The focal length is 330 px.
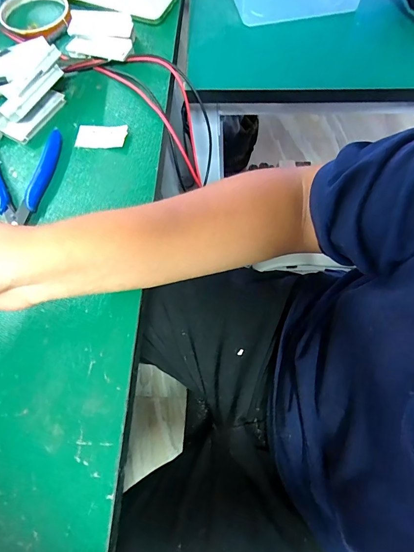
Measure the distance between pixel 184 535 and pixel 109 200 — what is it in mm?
395

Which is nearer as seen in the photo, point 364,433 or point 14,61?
point 364,433

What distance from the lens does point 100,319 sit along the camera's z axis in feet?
0.937

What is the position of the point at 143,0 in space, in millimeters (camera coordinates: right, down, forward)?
(-79, -356, 433)

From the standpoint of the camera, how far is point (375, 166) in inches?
9.50

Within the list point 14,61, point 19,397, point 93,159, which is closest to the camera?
point 19,397

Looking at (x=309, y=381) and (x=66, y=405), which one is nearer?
(x=66, y=405)

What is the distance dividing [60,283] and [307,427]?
0.295 m

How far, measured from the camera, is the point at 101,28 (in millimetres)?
398

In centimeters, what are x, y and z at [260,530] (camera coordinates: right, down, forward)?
(6.3, 29.5, 37.5)

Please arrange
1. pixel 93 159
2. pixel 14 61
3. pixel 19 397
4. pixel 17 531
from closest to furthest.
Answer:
pixel 17 531
pixel 19 397
pixel 93 159
pixel 14 61

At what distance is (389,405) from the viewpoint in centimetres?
25.8

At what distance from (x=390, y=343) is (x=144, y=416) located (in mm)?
843

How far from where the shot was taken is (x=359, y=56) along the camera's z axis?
47.3 centimetres

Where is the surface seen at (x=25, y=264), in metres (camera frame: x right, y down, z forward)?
(-0.111, -0.007, 0.217)

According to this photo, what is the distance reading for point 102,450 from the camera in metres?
0.248

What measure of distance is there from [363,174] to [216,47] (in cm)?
32.5

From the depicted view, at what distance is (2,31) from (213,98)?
0.269 m

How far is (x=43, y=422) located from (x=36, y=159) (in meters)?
0.253

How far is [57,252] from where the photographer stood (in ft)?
0.741

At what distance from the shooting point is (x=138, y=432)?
943 millimetres

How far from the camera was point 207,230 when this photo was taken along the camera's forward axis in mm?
268

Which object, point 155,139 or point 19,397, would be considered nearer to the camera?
point 19,397
